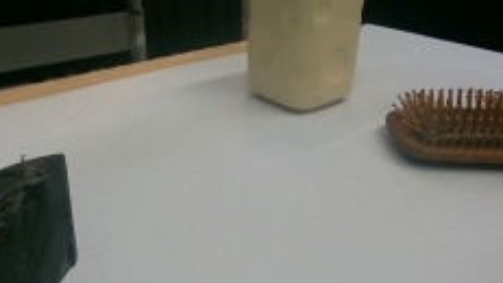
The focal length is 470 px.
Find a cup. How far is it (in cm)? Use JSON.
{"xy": [303, 3], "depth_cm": 37.3}
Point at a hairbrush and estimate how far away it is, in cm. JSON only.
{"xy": [484, 127], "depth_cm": 35.4}
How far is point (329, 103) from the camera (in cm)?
44.4
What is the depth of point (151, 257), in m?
0.239
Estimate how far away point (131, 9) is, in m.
1.834
